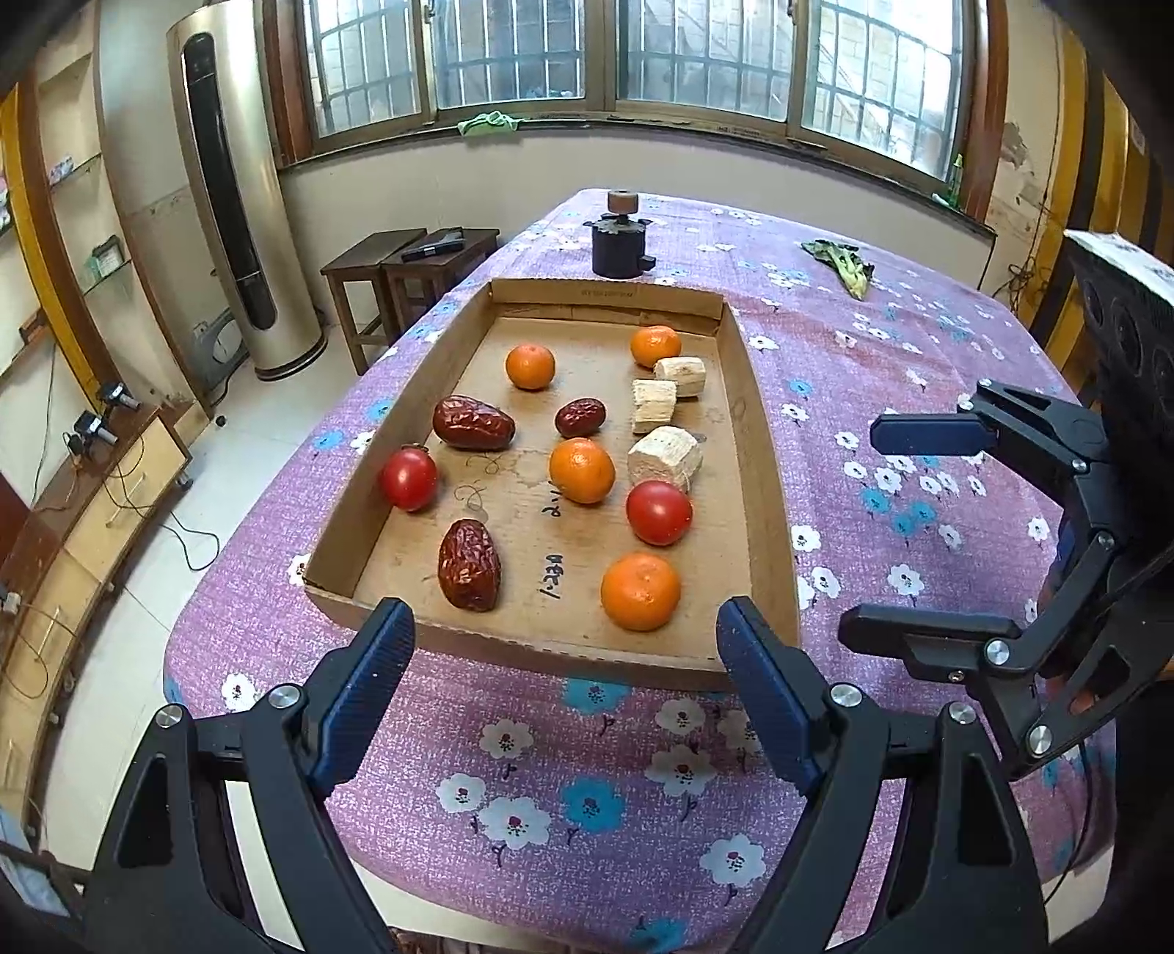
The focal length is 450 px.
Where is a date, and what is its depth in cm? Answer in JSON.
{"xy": [467, 564], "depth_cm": 18.6}
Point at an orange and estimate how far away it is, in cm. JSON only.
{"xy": [642, 588], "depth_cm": 17.9}
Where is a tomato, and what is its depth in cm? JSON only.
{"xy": [658, 508], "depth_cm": 20.7}
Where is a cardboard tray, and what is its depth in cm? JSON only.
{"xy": [548, 624], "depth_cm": 19.4}
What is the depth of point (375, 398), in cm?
30.2
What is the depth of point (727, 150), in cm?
102.9
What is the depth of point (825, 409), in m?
0.301
